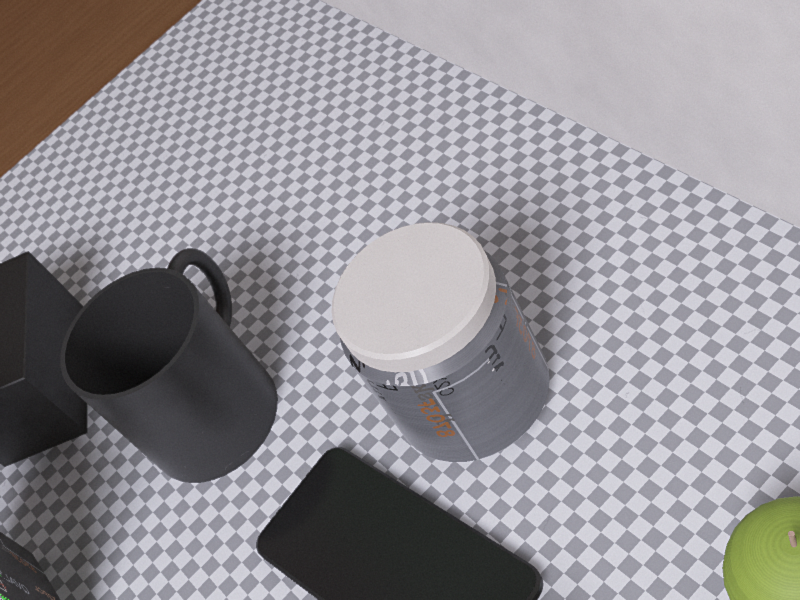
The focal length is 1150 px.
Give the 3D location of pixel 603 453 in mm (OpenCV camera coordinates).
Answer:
(103, 78, 586)

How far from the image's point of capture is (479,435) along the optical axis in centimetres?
58.6

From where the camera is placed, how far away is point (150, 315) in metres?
0.675

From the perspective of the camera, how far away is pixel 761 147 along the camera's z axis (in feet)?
1.938

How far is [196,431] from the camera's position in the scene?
63.2 centimetres

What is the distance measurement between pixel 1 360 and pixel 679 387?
1.299ft

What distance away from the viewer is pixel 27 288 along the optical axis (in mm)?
724

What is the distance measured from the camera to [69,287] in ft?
2.676

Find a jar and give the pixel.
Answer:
(441, 341)

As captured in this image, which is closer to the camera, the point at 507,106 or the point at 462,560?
the point at 462,560

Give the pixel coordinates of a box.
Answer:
(35, 362)

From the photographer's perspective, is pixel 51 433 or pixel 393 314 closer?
pixel 393 314

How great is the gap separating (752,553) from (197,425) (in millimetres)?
302

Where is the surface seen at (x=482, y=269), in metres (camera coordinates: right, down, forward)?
(0.039, -0.014, 0.547)

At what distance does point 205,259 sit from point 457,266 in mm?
193

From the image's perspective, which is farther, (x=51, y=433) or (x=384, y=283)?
(x=51, y=433)

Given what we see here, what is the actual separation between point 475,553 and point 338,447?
0.357 feet

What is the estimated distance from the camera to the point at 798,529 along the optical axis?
1.532 ft

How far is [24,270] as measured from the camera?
0.735 meters
